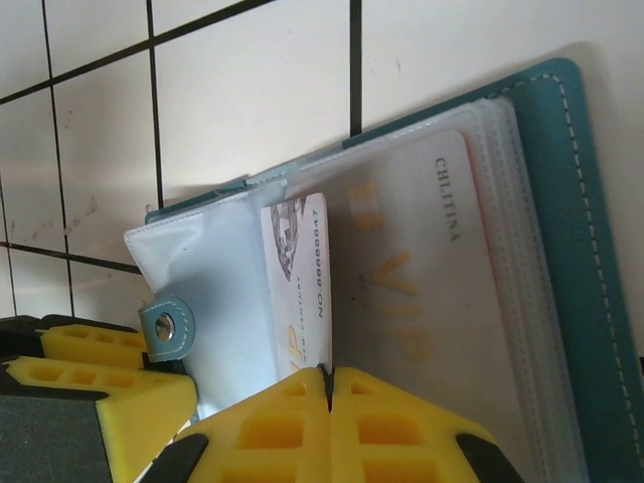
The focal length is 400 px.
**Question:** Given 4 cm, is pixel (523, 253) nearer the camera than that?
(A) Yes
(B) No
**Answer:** B

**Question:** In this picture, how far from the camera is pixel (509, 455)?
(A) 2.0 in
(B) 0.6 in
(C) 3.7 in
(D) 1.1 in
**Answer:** C

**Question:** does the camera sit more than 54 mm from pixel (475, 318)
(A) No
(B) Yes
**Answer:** B

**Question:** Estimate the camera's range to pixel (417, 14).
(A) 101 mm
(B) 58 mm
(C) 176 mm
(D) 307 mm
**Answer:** A

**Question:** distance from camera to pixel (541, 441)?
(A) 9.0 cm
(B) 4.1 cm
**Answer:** A

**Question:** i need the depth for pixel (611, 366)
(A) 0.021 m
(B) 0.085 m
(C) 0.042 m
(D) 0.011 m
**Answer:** B

